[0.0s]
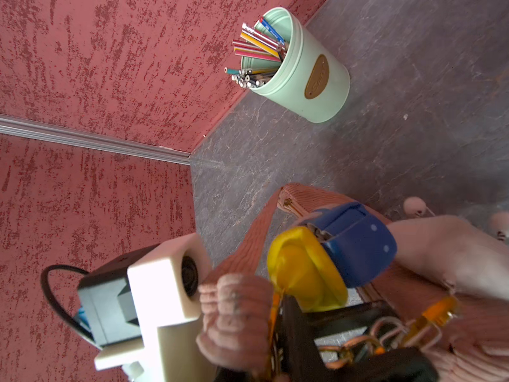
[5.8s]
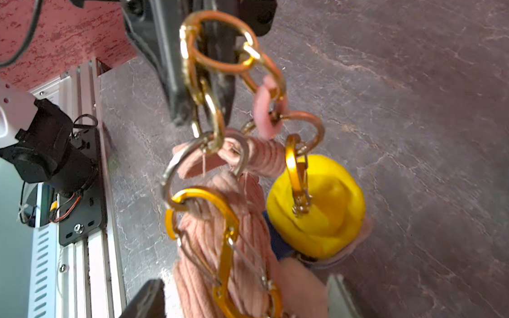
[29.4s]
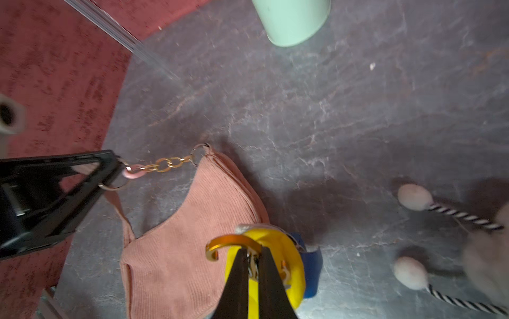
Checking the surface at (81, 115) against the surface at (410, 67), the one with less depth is the surface at (410, 67).
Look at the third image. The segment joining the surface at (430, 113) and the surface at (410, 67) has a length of 2.2 inches.
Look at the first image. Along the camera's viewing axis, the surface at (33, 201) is 22.7 inches out.
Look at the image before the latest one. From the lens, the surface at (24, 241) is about 18.4 inches away.
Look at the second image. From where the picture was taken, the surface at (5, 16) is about 21.2 inches away.
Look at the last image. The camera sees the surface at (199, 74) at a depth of 15.1 inches.
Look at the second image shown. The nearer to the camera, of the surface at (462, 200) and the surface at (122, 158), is the surface at (462, 200).
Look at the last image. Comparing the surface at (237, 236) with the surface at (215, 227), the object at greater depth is the surface at (215, 227).
